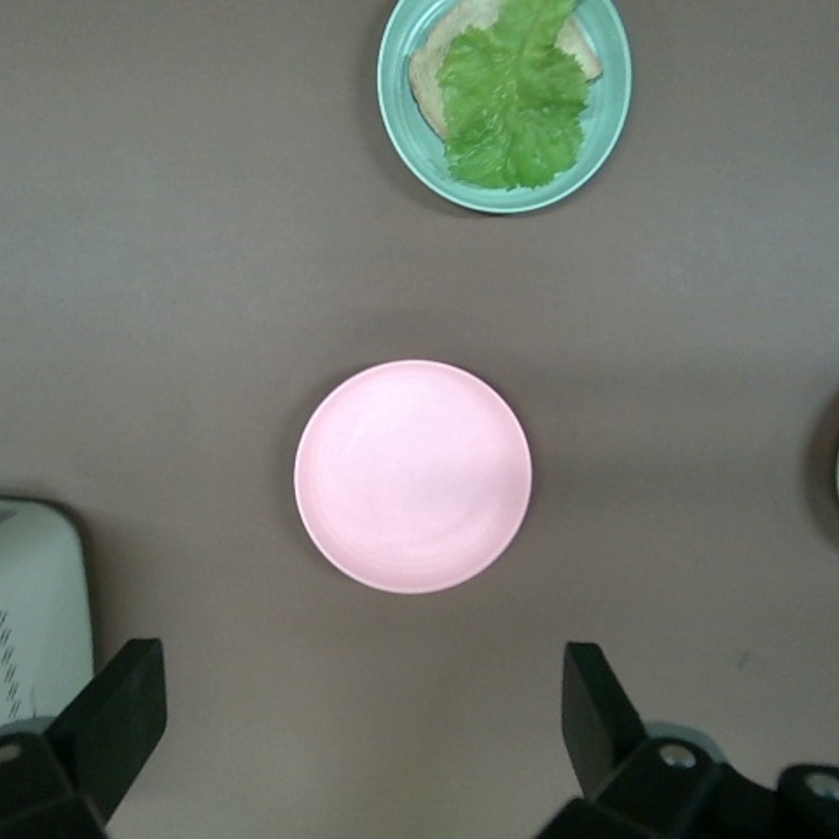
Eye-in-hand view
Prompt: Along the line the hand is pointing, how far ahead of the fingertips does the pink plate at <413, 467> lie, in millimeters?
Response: 425 mm

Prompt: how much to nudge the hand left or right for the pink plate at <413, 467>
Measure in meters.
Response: 0.016 m to the right

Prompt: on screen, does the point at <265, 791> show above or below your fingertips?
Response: below

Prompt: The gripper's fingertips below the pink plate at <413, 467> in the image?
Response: yes

